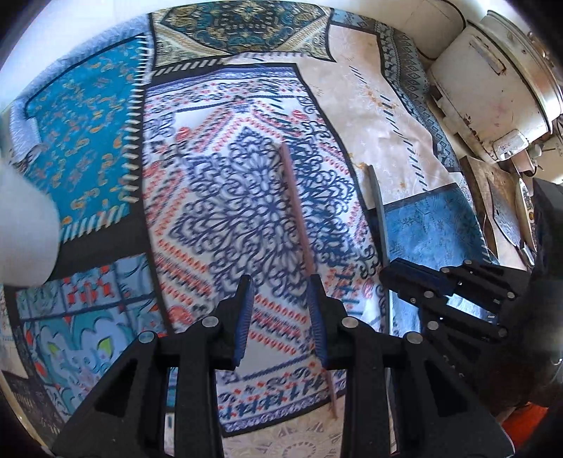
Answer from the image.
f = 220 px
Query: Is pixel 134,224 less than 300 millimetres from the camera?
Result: yes
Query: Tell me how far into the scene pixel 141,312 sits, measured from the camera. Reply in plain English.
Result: The distance between the lens and pixel 141,312 is 117 millimetres.
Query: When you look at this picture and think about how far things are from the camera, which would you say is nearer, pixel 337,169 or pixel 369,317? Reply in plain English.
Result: Measured from the camera, the closer of pixel 337,169 and pixel 369,317 is pixel 369,317.
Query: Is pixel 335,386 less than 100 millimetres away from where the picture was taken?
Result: no
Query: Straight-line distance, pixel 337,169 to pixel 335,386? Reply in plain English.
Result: The real-world distance between pixel 337,169 and pixel 335,386 is approximately 181 millimetres.
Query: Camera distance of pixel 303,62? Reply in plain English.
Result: The range from the camera to pixel 303,62 is 210 millimetres.
